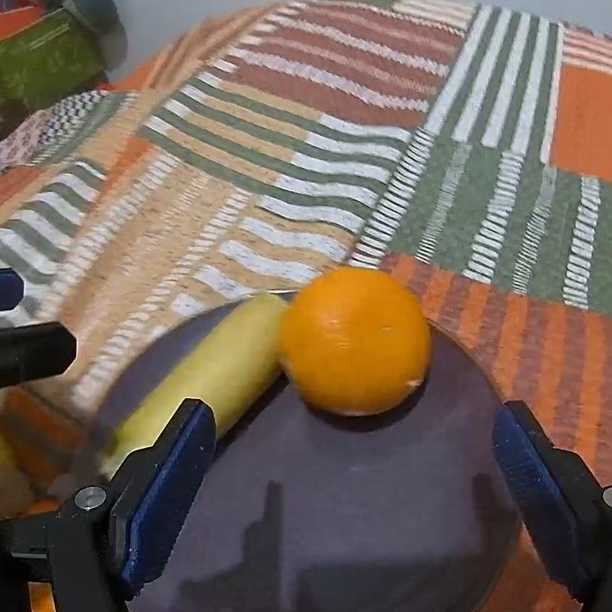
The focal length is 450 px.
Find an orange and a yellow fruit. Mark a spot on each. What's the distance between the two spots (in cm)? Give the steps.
Orange: pixel (358, 342), depth ≈ 17.2 cm
Yellow fruit: pixel (213, 374), depth ≈ 18.1 cm
Gap across the image ≈ 6.3 cm
Depth gap = 18.1 - 17.2 = 0.9 cm
Straight-line distance = √(gap across the image² + depth gap²) = √(6.3² + 0.9²) = 6.4 cm
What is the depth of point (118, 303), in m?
0.244
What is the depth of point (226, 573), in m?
0.149
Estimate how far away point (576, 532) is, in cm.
6.4
